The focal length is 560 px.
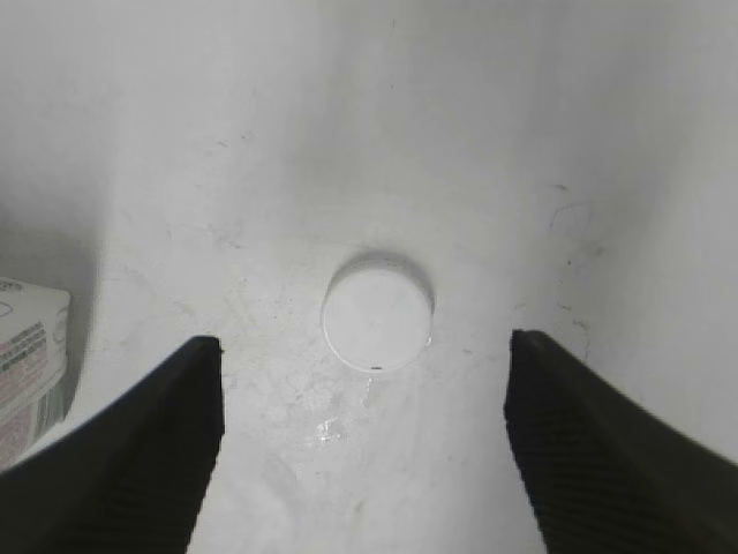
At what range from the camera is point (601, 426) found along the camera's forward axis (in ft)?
0.272

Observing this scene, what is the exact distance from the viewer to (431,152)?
18.8cm

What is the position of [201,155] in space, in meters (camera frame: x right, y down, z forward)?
(-0.058, -0.034, 0.193)

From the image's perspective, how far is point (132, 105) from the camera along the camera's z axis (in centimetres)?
19.0

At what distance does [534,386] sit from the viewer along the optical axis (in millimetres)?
105

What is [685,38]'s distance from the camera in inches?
6.92

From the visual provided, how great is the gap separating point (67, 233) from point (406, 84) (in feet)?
0.426

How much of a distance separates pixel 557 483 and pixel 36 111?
194 millimetres

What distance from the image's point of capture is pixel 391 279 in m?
0.198

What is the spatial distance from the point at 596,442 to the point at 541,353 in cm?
2.5

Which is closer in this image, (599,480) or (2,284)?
(599,480)

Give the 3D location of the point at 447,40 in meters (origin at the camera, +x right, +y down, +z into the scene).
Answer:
(0.024, -0.068, 0.180)

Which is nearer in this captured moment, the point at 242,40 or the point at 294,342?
the point at 242,40

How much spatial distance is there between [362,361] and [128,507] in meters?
0.134

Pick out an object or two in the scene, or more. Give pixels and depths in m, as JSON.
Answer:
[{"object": "cap", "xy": [377, 319], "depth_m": 0.202}]

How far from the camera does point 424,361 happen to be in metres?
0.206

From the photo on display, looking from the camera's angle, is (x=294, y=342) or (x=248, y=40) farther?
(x=294, y=342)

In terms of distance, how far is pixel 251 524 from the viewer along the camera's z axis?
0.226 meters
